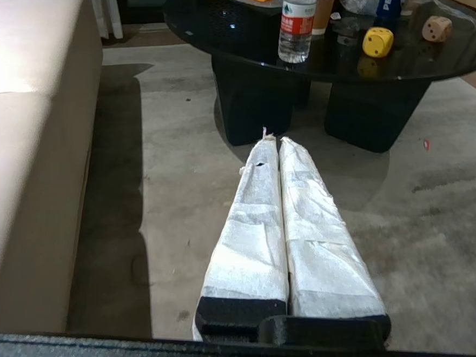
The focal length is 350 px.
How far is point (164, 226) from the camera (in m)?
0.946
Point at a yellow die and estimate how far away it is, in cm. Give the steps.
Pixel: (379, 38)
Edges: (363, 38), (392, 46)
Span in pixels = √((392 − 363)² + (46 − 38)²) = 30 px
Real span ≈ 6.2 cm
Distance = focal length × real span / span in pixels = 350 × 6.2 / 30 = 72.3 cm
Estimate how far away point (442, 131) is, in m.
1.349
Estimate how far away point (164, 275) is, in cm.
84.0
